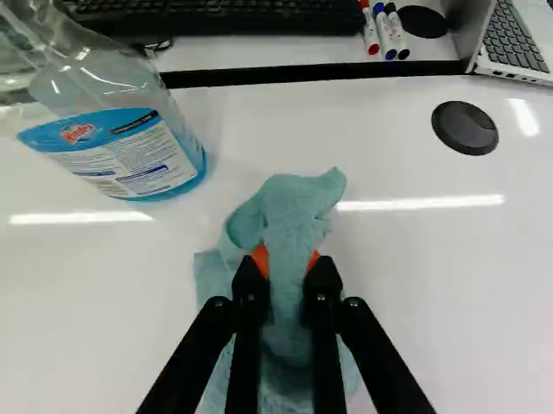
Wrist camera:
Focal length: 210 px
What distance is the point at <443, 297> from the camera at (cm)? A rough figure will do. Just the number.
20
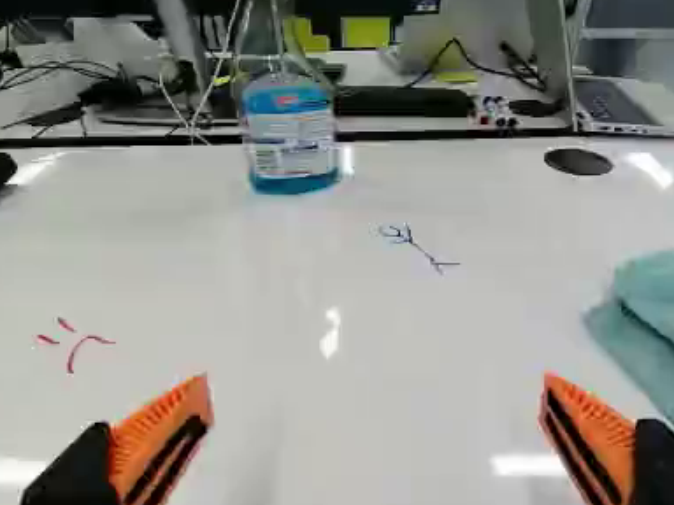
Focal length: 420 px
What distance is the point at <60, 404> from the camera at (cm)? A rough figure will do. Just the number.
27
